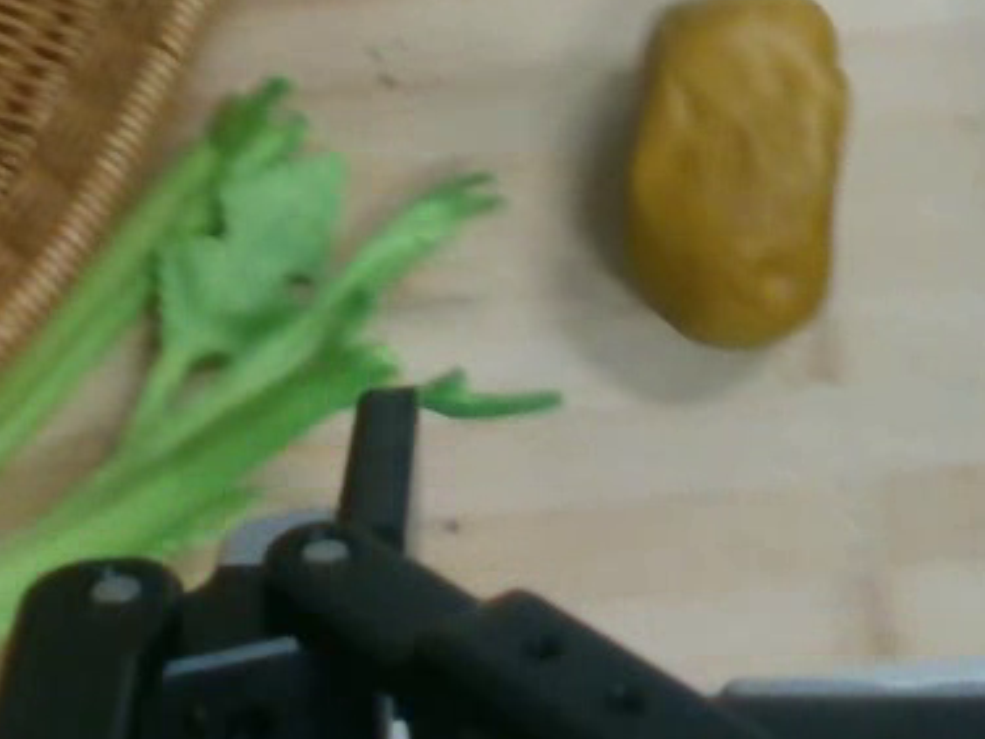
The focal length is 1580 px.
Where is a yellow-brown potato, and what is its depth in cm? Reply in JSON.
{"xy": [745, 87], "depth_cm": 38.3}
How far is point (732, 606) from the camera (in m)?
0.397
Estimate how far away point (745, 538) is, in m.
0.402
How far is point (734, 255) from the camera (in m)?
0.374
